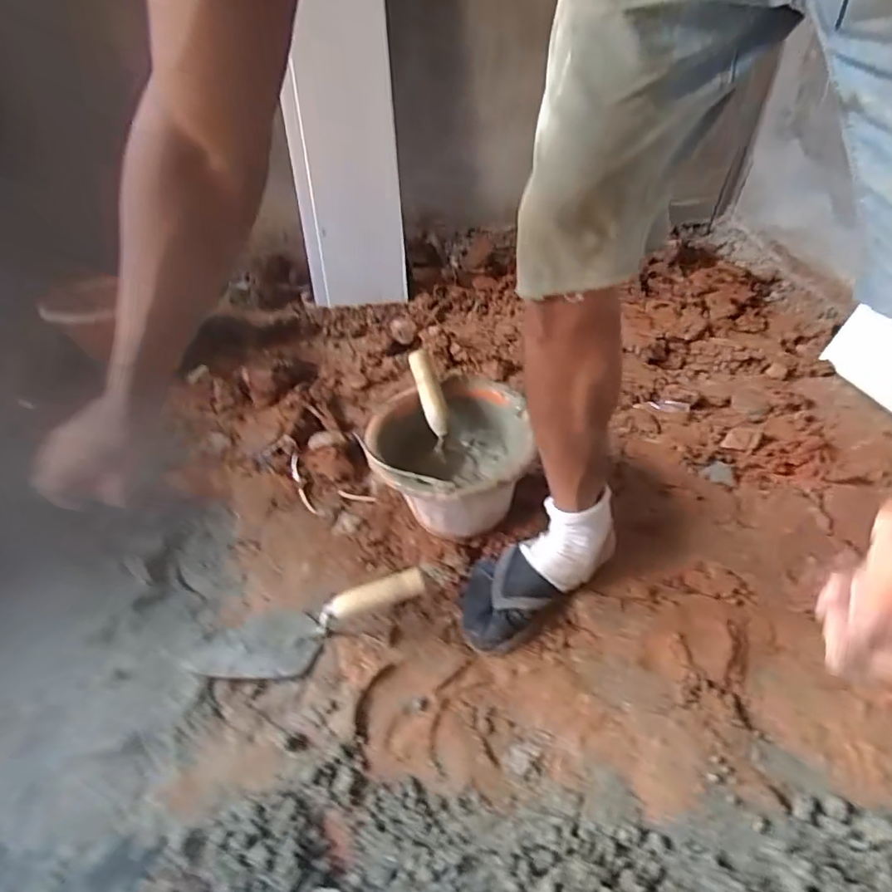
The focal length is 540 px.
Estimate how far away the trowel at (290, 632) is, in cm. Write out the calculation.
Endpoints: (182, 665), (427, 586)
Actual size ≈ 32.7 cm
Size in the image = √((427 - 182)² + (665 - 586)²) = 257 px
Depth = focal length × actual size / size in the image = 540 × 32.7 / 257 = 68.7 cm
